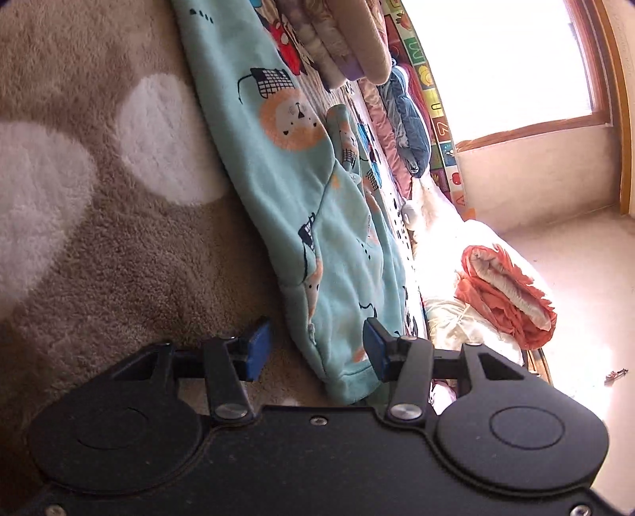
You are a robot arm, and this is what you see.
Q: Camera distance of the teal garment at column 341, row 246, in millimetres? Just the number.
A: 214
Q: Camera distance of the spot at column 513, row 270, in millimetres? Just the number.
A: 966
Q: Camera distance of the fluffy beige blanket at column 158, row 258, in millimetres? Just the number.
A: 100
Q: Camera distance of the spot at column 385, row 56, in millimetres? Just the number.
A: 398
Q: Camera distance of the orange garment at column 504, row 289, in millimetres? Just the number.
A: 977
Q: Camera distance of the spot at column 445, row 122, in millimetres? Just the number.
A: 1563
